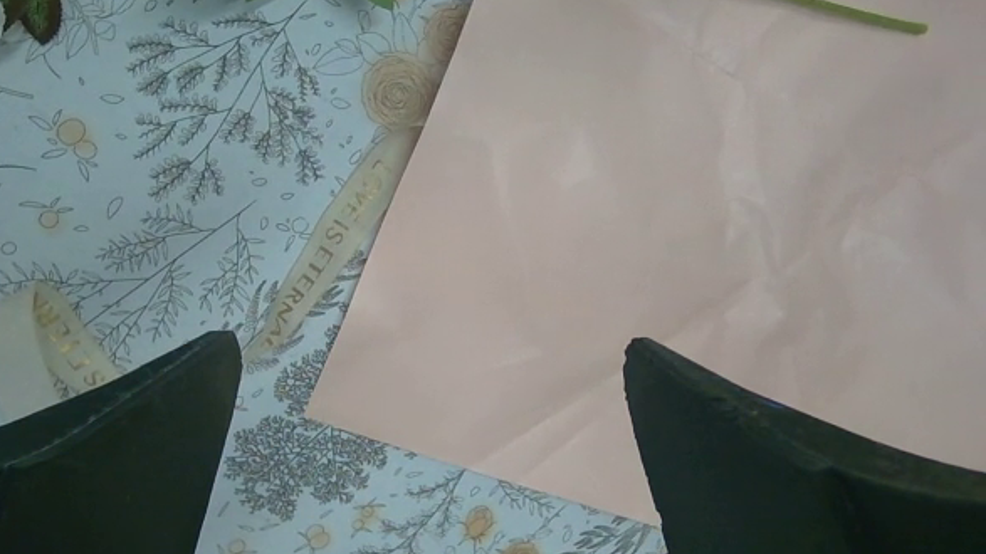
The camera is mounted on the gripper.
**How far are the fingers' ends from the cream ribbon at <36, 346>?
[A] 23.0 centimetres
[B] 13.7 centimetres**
A

